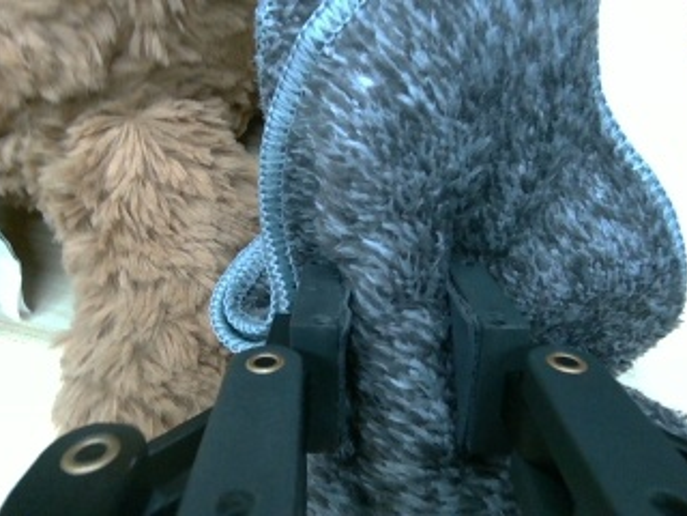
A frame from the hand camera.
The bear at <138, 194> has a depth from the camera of 15.6cm.
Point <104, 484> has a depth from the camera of 5.3cm.
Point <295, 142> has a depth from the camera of 8.8cm.
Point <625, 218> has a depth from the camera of 9.4cm.
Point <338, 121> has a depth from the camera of 8.1cm.
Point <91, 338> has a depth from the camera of 14.1cm.
